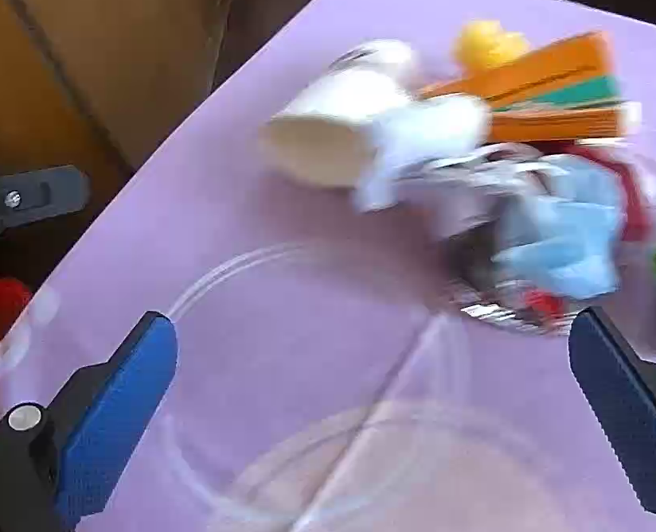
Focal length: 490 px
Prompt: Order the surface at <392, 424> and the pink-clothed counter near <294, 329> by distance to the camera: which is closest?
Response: surface at <392, 424>

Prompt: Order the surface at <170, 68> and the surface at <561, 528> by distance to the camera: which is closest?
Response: surface at <561, 528>

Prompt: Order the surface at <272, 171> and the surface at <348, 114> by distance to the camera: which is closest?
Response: surface at <348, 114>

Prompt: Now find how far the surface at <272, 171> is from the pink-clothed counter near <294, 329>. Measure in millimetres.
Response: 103

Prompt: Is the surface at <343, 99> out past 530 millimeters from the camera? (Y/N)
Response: N.

